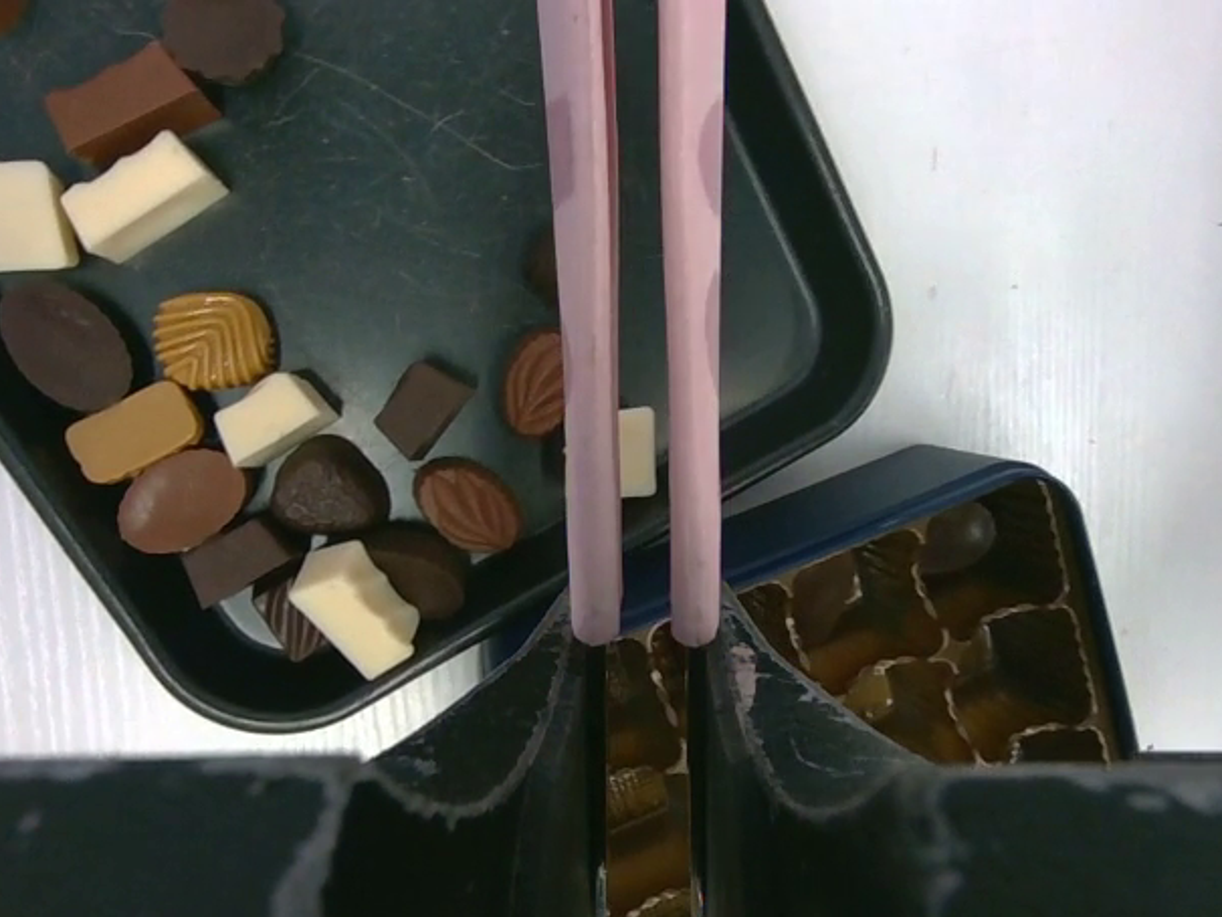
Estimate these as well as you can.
the chocolate located at (61, 338) real width	2.5 centimetres
the chocolate located at (61, 338) distance to camera	22.7 centimetres
distance from camera to the black tray located at (378, 152)	25.4 centimetres
